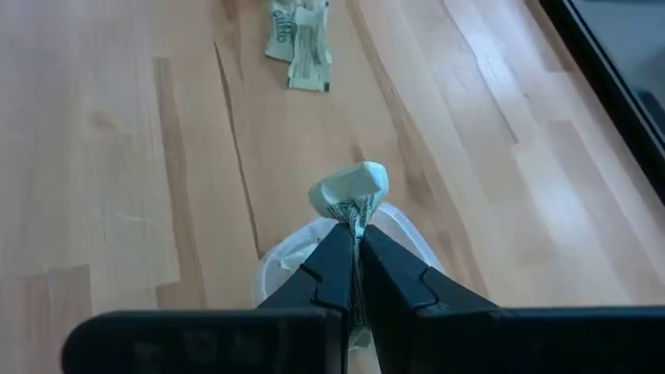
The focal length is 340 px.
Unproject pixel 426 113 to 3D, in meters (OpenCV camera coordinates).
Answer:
(0.079, -0.058, 0.276)

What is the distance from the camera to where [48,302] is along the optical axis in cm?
16.9

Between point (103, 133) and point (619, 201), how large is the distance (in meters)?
0.404

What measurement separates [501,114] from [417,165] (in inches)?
4.18

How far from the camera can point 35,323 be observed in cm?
16.4

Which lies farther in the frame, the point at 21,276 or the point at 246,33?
the point at 246,33

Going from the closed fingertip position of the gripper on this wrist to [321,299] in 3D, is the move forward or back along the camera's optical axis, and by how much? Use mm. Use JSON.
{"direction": "back", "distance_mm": 48}

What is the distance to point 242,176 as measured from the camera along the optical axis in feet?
0.716

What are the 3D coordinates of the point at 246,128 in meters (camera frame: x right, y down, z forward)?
(-0.057, -0.039, 0.232)

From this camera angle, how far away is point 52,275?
0.568 feet

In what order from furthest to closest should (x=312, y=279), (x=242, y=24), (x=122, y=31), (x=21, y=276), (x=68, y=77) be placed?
(x=242, y=24) > (x=122, y=31) > (x=68, y=77) > (x=21, y=276) > (x=312, y=279)

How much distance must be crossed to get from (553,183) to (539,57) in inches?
5.64

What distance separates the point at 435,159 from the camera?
10.28 inches

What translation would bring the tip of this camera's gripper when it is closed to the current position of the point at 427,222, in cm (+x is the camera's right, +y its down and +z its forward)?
(5.8, 0.8, 12.9)

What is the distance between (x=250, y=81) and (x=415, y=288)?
0.712 ft

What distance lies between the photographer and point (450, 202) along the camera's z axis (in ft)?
0.820

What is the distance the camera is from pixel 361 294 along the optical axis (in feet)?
0.314

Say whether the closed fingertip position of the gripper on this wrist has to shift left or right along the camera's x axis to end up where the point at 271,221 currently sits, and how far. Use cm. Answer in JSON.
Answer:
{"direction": "left", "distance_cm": 4.7}

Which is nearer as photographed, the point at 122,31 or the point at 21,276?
the point at 21,276

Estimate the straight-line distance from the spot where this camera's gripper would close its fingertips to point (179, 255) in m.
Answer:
0.128

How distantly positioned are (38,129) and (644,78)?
0.517m

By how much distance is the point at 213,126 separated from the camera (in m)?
0.227

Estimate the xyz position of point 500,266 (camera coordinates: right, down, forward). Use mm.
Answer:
(122, 58, 240)

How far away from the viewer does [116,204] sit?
194 millimetres

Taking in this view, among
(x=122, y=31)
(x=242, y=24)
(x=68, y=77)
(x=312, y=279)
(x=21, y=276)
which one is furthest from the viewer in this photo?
(x=242, y=24)

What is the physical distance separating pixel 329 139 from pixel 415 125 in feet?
0.240
